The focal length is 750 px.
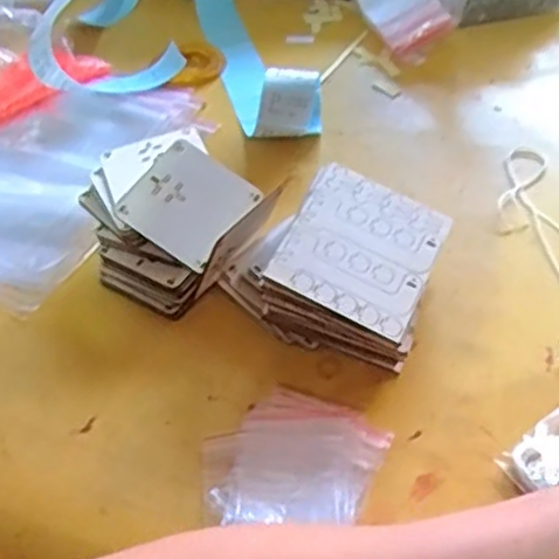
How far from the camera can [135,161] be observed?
1.814 ft

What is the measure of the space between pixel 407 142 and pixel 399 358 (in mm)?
238

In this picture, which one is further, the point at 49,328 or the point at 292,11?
the point at 292,11

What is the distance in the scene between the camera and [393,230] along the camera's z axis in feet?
1.552

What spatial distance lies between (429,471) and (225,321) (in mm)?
171

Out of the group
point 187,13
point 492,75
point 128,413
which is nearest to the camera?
point 128,413

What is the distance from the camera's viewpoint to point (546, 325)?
48.3 cm

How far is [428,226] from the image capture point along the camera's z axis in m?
0.478

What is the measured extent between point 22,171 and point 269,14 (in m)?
0.291

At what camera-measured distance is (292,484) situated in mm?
427

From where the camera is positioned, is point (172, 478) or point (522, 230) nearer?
point (172, 478)

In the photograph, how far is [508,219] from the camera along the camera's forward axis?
1.800 ft

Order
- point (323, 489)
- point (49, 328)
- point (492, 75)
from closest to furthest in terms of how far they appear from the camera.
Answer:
point (323, 489), point (49, 328), point (492, 75)

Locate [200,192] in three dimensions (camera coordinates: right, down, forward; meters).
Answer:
(-0.054, -0.060, 0.517)

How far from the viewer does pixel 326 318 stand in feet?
1.498

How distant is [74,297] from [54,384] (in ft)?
0.232

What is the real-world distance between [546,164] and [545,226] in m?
0.069

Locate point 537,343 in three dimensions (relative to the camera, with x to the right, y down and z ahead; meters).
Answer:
(0.165, 0.041, 0.475)

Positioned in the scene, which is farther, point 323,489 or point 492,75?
point 492,75

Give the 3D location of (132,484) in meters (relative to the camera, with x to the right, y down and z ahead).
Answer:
(-0.085, 0.118, 0.446)

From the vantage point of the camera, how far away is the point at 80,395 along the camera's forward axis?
1.612ft

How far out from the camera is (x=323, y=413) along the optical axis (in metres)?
0.454

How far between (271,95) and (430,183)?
0.472 ft
